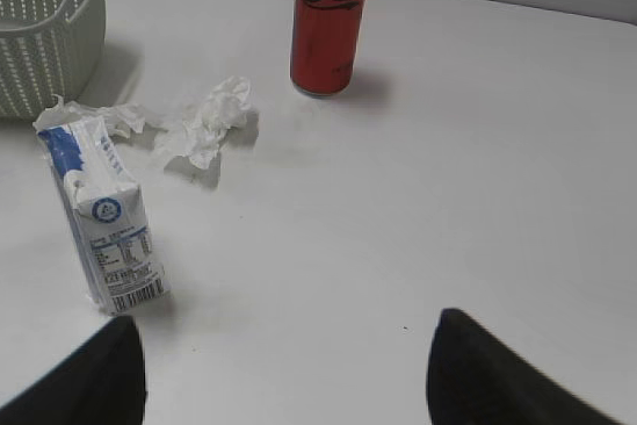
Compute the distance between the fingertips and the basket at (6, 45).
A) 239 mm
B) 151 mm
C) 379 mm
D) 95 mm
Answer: C)
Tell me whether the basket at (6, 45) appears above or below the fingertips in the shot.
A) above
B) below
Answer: A)
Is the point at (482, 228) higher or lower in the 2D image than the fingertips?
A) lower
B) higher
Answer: B)
